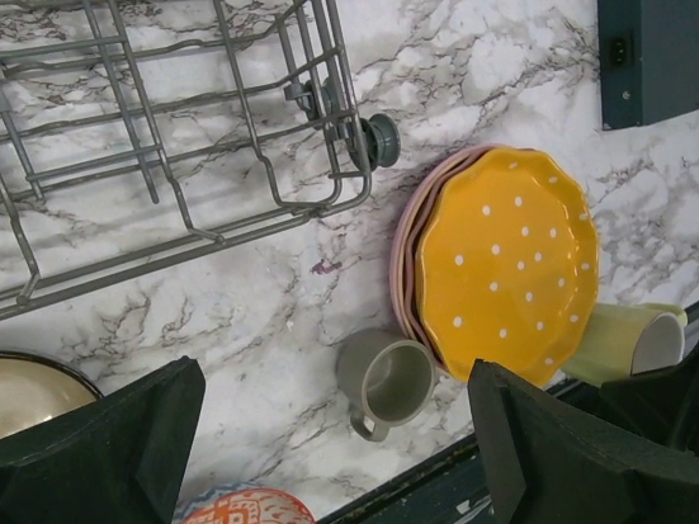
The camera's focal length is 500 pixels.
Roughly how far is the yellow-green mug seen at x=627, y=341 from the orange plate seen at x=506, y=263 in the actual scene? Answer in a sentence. The estimated distance from the orange plate seen at x=506, y=263 to the yellow-green mug seen at x=627, y=341 is 127 millimeters.
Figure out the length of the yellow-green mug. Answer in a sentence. The overall length of the yellow-green mug works out to 99 millimeters.
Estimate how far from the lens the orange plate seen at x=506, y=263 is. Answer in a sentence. The orange plate seen at x=506, y=263 lies at roughly 406 millimeters from the camera.
